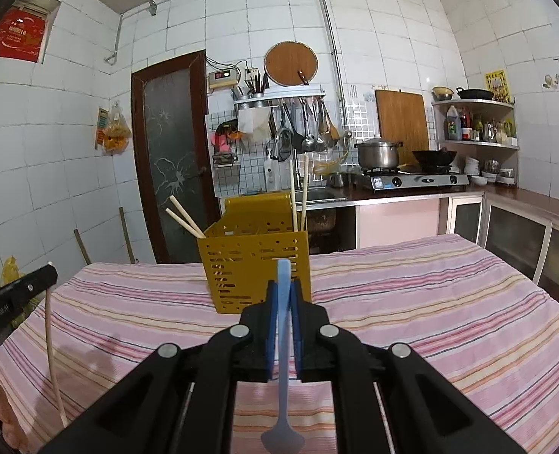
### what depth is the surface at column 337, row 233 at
Around 1.24 metres

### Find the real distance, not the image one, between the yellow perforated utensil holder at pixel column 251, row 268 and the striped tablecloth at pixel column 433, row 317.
Around 0.27 metres

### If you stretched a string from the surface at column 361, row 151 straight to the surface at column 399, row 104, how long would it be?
Around 0.67 metres

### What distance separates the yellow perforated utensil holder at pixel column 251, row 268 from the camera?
Around 0.32 metres

